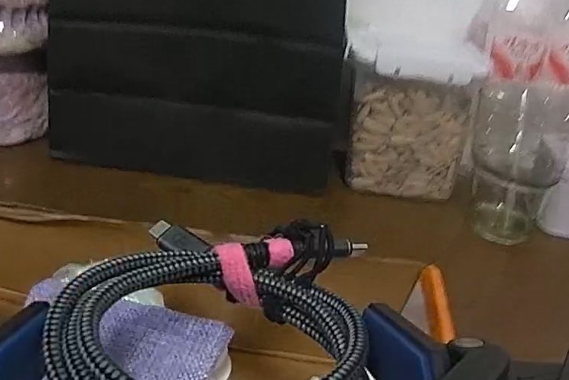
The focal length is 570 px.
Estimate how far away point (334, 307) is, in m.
0.146
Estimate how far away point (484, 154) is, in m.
0.426
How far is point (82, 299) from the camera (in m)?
0.138
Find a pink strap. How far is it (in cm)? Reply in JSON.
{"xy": [237, 274], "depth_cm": 16.2}
